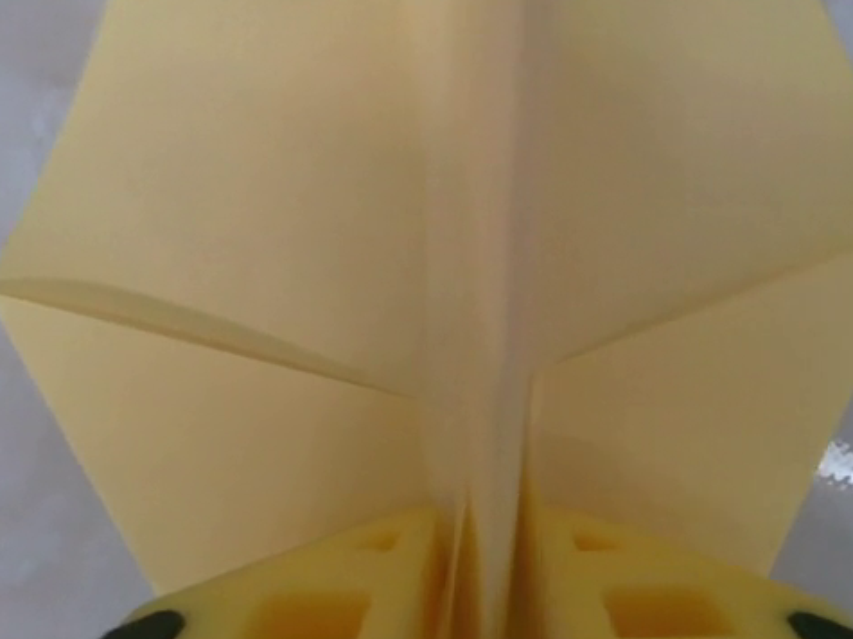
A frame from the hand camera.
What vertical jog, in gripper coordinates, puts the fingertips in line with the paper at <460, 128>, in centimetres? up: 4.8 centimetres
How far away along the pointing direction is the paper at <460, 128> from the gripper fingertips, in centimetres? approximately 2.5 centimetres
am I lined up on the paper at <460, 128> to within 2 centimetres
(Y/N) N
